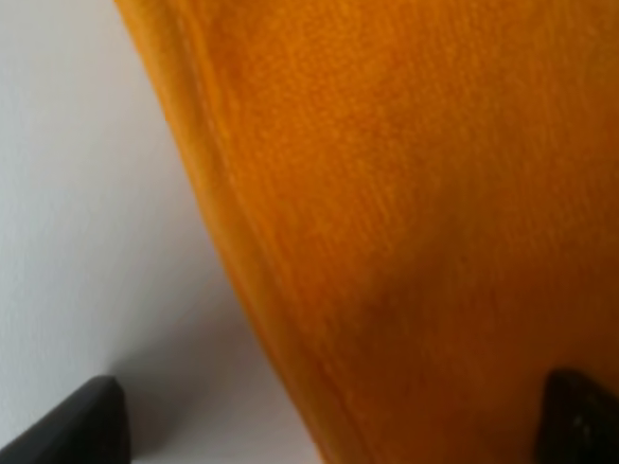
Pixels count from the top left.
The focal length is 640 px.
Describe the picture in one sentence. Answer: A close-up shows an orange fabric with a stitched edge lying on a pale grey surface, with dark gripper tips at the bottom corners.
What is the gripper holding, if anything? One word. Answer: Nothing
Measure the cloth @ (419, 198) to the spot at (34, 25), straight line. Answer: 2.4 inches
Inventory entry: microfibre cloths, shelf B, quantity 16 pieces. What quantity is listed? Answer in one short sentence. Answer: The listed quantity is 16 pieces.
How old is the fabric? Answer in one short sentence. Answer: The photo can't show how old the fabric is.
